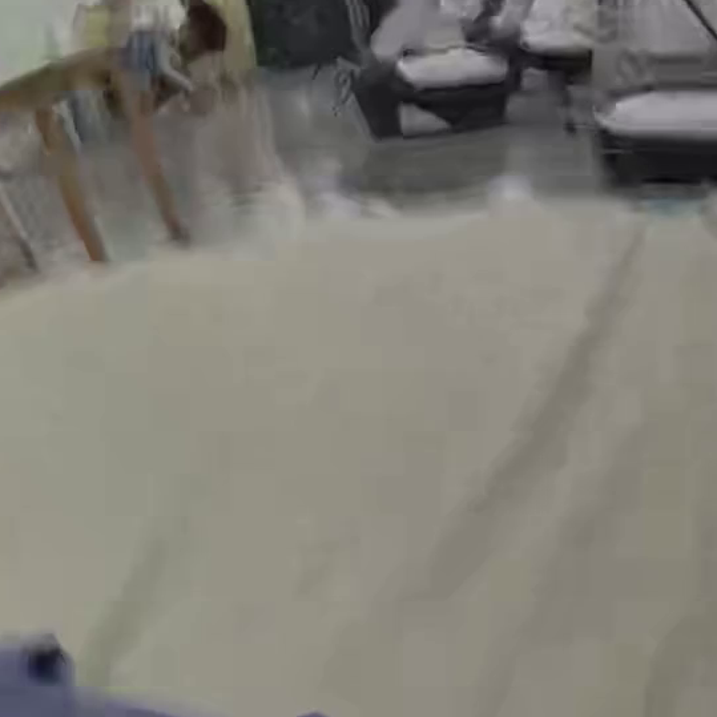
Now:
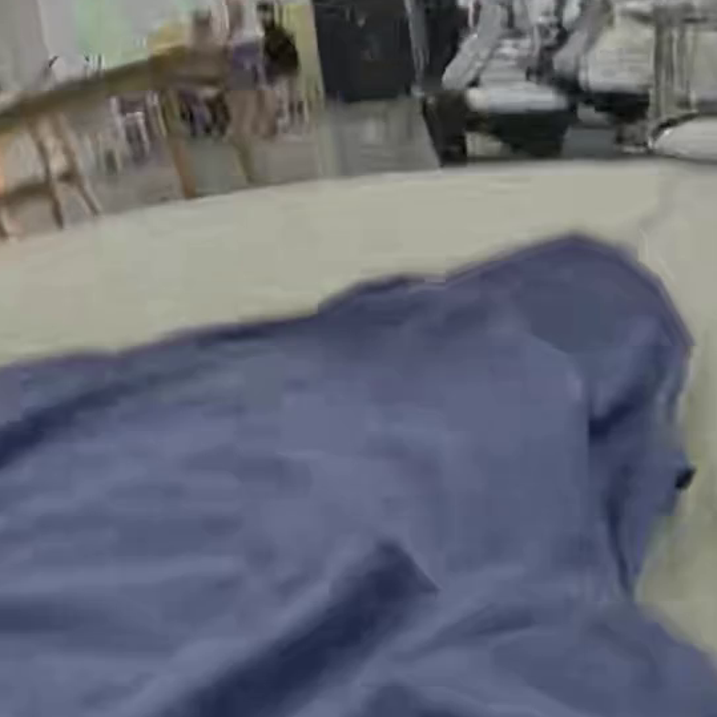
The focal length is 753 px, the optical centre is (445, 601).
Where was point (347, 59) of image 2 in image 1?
[281, 24]
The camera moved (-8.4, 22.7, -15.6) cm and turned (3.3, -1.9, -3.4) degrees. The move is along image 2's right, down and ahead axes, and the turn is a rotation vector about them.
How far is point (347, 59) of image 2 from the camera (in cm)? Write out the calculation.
Match in image 1: (281, 24)
Lens distortion: too large to triangulate
Depth by eye: about 629.4 cm
